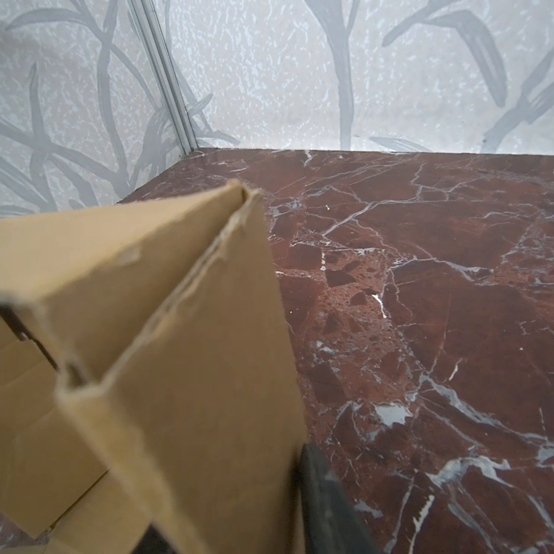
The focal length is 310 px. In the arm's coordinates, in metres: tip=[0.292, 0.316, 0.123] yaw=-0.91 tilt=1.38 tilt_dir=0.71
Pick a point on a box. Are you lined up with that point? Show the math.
Box: at (29, 439)
Spot straight below the gripper: below the picture
Offset right in the picture ≈ -0.130 m
Offset up in the picture ≈ 0.040 m
Picture right, in the arm's axes = (cos(yaw), sin(yaw)) = (cos(-0.91), sin(-0.91)) = (0.614, -0.790)
Picture up, in the arm's axes = (-sin(yaw), cos(yaw)) = (0.790, 0.614)
Move = offset right × picture right + offset up × picture up = -0.130 × (0.614, -0.790) + 0.040 × (0.790, 0.614) = (-0.048, 0.127) m
Goal = tip + move = (0.292, 0.316) + (-0.048, 0.127) = (0.244, 0.443) m
Distance to move = √((-0.048)² + 0.127²) = 0.136 m
Lined up (within 0.02 m)? 0.136 ≥ 0.02, so no
